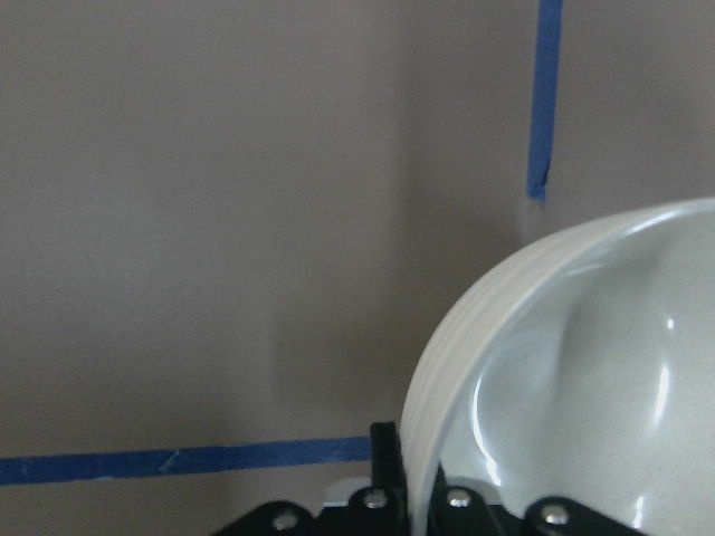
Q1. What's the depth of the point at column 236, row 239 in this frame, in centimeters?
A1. Maybe 18 cm.

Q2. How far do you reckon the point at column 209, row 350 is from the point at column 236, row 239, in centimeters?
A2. 4 cm or so.

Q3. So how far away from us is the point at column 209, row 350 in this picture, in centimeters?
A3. 19 cm, roughly.

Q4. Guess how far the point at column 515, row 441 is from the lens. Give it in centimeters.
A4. That's 21 cm.

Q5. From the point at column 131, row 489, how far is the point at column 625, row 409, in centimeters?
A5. Around 19 cm.

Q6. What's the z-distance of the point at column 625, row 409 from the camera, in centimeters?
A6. I'd estimate 20 cm.

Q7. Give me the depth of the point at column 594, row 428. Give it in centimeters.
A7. Roughly 21 cm from the viewpoint.

